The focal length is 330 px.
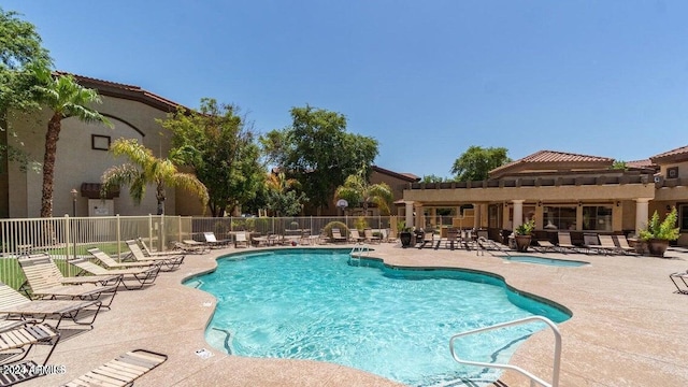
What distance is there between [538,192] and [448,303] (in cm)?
1242

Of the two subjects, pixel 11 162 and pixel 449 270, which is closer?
pixel 449 270

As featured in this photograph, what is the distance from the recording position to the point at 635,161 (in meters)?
37.9

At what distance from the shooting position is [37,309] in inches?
186

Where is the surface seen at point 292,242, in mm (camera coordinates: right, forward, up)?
(-3011, 19453, -2885)

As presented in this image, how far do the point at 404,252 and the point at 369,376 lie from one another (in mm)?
12498

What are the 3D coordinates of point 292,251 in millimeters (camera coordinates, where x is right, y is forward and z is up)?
(-2803, 18109, -3158)

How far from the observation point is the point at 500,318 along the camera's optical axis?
757 cm

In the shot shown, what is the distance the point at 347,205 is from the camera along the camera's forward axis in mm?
28734

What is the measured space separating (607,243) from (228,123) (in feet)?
76.1

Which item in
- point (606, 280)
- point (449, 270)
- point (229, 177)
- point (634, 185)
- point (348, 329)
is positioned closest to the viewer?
point (348, 329)

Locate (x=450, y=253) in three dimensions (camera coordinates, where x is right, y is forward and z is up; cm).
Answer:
(510, 1572, -284)

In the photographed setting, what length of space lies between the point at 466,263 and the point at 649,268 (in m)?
6.06

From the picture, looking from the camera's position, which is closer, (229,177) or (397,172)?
(229,177)

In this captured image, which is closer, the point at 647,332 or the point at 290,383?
the point at 290,383

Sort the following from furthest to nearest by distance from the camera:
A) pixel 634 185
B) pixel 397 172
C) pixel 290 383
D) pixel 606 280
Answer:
pixel 397 172, pixel 634 185, pixel 606 280, pixel 290 383

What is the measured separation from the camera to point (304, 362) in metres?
4.29

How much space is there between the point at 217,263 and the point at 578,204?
20.6m

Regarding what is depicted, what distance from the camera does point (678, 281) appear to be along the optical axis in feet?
30.5

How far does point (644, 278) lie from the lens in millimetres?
9523

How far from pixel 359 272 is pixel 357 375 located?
30.1ft

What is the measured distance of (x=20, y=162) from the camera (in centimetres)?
1709

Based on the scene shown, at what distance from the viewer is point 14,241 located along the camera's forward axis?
695 cm
